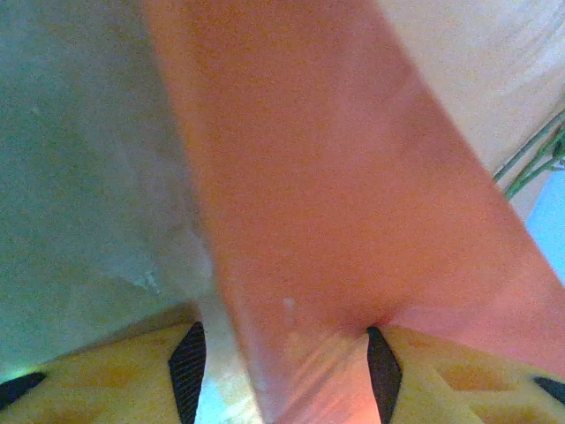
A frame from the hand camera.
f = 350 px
The surface at x=222, y=334 appears at a camera distance of 10.3cm.
The surface at x=372, y=240 and the surface at x=44, y=224 sit about 9.8cm from each other.
The estimated depth of the surface at x=353, y=66 from the camera is 8.8cm.
Relative to the camera, the surface at x=44, y=224 sits at a depth of 5.5cm.
